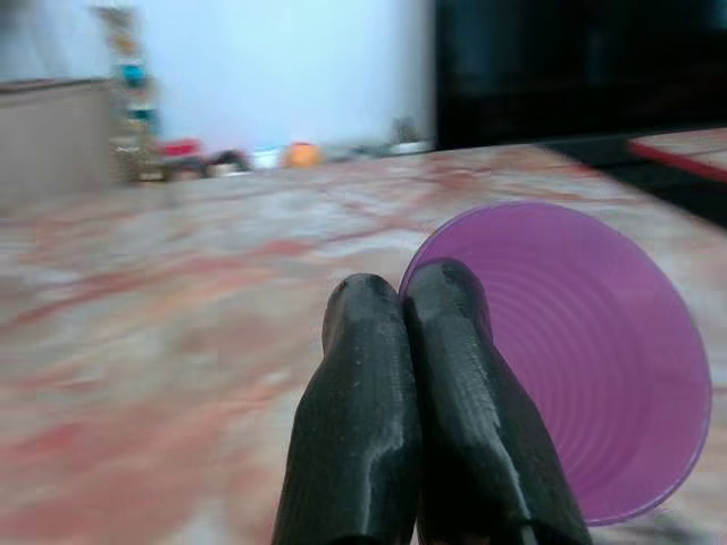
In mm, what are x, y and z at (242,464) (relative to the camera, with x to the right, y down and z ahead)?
(-64, 101, 241)

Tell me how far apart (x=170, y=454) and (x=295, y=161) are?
1.080m

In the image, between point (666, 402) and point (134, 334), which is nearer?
point (666, 402)

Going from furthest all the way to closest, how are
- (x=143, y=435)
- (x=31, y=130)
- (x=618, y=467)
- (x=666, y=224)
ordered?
(x=31, y=130), (x=666, y=224), (x=143, y=435), (x=618, y=467)

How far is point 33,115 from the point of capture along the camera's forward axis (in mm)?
902

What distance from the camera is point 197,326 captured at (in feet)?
1.200

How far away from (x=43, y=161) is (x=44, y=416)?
83.2cm

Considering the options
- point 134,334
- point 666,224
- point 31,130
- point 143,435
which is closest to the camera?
point 143,435

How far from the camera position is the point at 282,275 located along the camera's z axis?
433mm

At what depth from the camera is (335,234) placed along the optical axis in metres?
0.509

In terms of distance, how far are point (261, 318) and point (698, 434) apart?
30.8cm

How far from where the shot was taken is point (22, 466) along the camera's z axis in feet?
0.821

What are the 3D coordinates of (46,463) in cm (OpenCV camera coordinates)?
(-17.4, 10.5, 25.0)

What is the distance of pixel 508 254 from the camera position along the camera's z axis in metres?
0.133

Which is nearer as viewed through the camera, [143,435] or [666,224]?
[143,435]

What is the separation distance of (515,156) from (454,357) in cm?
79.6

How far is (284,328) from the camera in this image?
0.352 m

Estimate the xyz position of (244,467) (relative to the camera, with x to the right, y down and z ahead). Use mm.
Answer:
(-62, 102, 240)

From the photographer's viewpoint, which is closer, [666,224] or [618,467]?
[618,467]

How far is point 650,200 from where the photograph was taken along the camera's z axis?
0.534m

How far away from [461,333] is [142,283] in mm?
439

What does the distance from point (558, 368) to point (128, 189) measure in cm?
86.8

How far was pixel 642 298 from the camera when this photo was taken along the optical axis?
12.1cm
